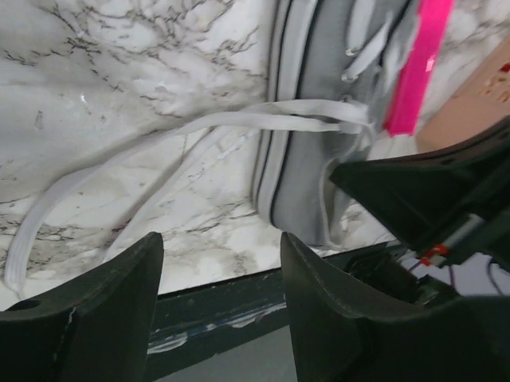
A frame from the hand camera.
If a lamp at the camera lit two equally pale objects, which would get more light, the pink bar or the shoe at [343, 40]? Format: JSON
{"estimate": "the shoe"}
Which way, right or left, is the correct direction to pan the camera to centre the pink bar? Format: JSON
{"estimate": "right"}
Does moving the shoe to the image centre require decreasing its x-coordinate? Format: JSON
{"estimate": "yes"}
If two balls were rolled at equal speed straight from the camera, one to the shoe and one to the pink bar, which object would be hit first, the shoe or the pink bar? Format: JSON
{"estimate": "the shoe"}
